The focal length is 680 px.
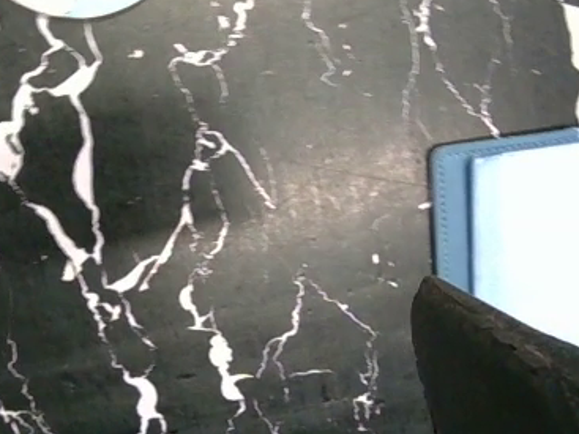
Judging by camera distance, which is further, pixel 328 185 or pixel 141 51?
pixel 328 185

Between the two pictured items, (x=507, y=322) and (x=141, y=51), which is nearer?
(x=507, y=322)

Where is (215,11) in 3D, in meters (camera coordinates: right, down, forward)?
(-0.026, -0.072, 0.235)

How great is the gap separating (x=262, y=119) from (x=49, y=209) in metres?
0.08

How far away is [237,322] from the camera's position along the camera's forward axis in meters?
0.26

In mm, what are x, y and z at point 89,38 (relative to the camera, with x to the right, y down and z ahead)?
(-69, -61, 227)

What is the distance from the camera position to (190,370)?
265 millimetres

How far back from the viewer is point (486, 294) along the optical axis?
0.921 feet

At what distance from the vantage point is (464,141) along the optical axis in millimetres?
268

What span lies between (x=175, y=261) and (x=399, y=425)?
0.12 meters

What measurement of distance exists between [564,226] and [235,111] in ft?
0.45

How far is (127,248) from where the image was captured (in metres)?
0.25

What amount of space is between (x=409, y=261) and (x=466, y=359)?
154 mm

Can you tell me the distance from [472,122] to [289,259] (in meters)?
0.09

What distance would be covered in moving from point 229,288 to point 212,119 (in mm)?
65

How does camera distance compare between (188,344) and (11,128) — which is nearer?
(11,128)

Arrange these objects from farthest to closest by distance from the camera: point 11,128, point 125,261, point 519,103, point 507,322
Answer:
1. point 519,103
2. point 125,261
3. point 11,128
4. point 507,322

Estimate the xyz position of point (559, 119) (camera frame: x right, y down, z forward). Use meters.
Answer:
(0.103, -0.038, 0.274)

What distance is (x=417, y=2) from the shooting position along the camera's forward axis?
251 millimetres

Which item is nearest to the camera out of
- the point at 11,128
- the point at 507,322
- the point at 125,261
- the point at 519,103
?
the point at 507,322

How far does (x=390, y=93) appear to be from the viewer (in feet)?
0.84

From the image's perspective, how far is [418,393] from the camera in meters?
0.29

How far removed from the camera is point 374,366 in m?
0.28
